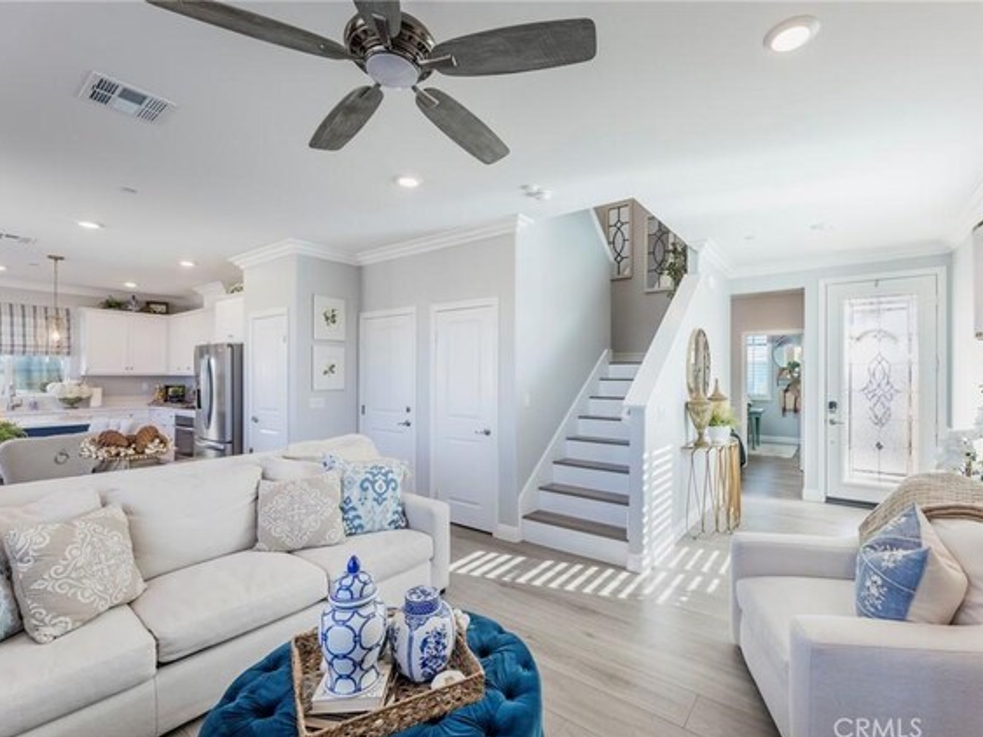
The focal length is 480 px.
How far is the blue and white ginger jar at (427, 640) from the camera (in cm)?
135.5
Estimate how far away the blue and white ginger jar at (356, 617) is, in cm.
128.4
